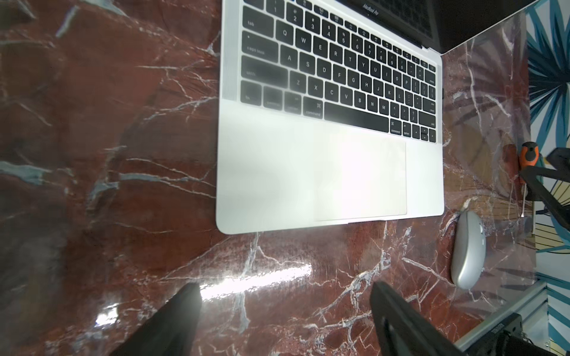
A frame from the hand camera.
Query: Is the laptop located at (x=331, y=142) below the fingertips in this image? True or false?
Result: false
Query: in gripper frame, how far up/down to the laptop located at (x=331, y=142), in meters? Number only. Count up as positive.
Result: 0.029
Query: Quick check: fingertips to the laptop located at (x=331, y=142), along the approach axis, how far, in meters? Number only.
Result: 0.122
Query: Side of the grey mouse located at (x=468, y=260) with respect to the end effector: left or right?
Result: right
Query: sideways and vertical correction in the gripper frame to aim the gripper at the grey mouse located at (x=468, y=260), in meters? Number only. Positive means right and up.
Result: [0.270, -0.146]
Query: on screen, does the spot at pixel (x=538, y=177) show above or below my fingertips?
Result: above
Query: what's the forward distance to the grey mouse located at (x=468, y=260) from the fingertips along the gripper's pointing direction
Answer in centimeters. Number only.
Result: 14.6
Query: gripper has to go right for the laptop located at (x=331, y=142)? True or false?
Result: true
